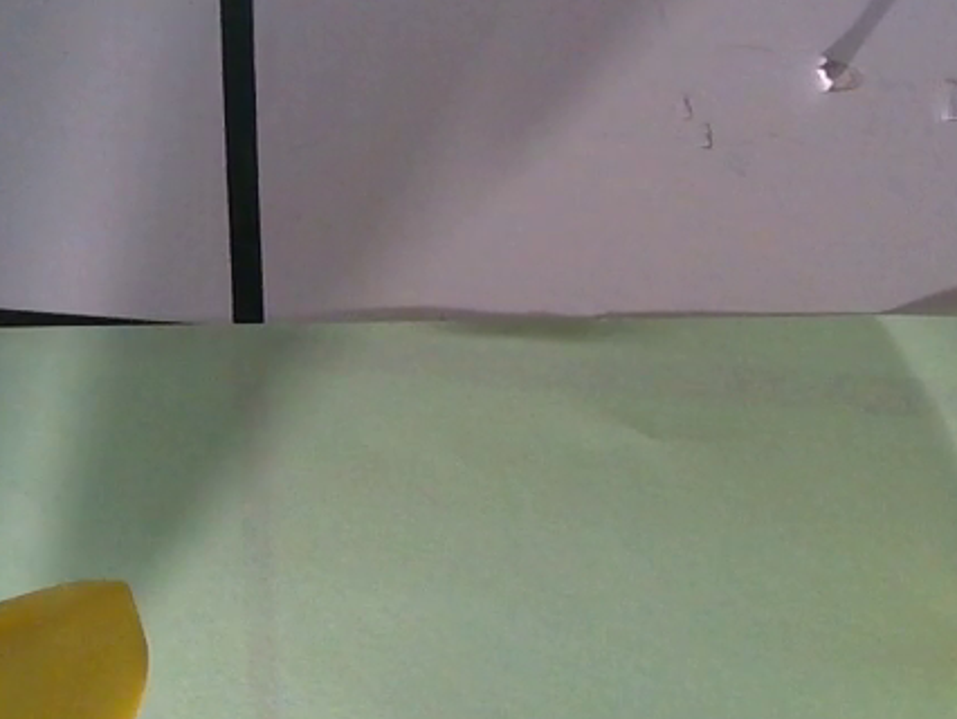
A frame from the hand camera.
In this image, the depth of the paper at (551, 533) is roughly 0.10 meters.
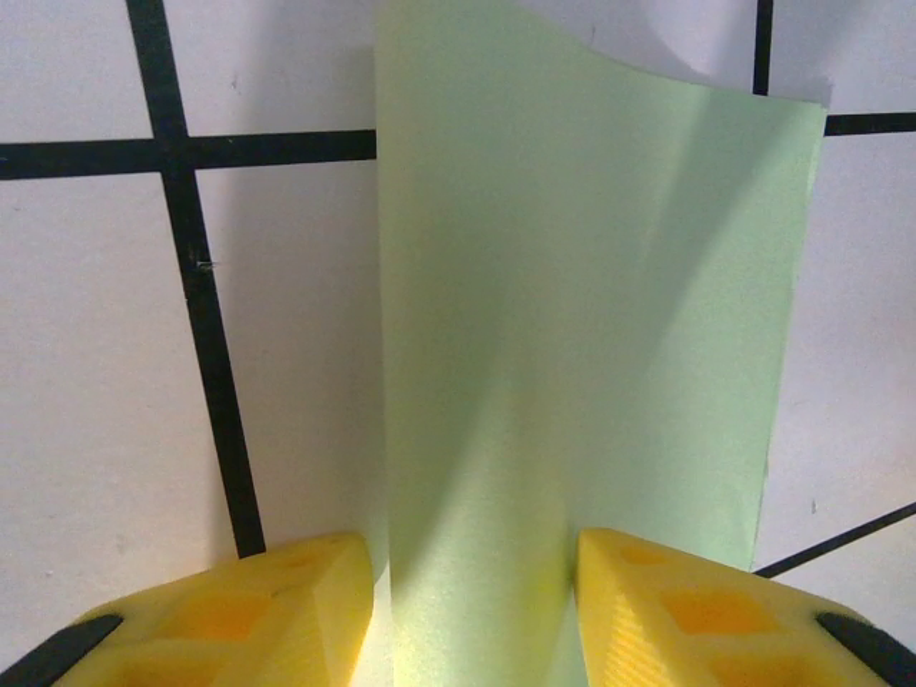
In this image, the depth of the paper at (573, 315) is roughly 0.09 meters.
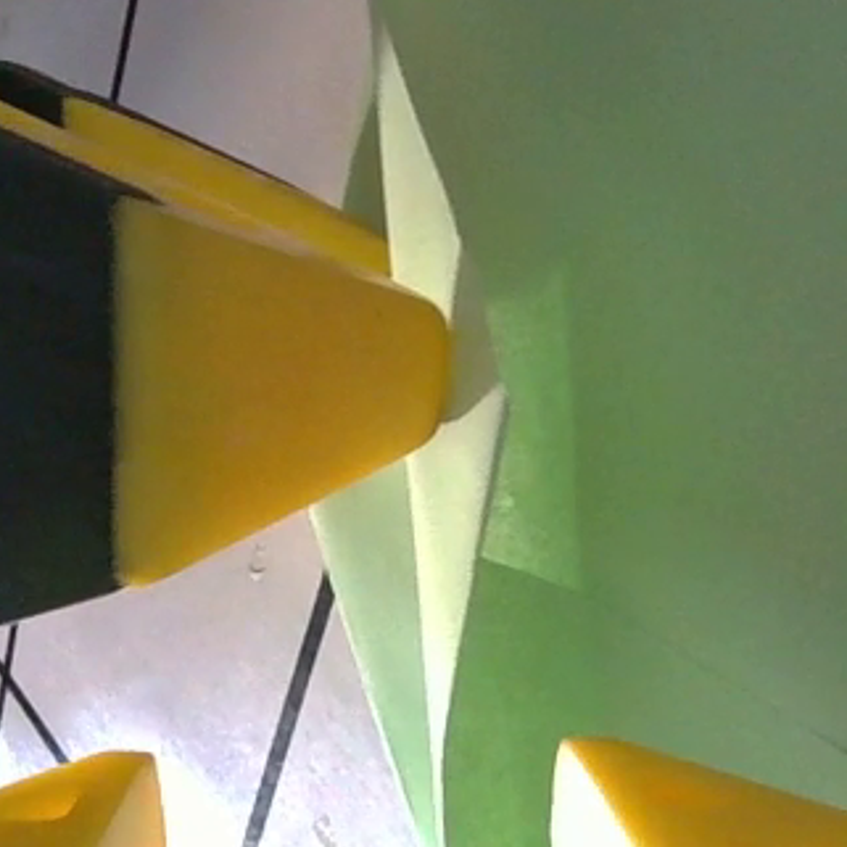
In this image, the depth of the sheet at (753, 167) is roughly 0.12 meters.
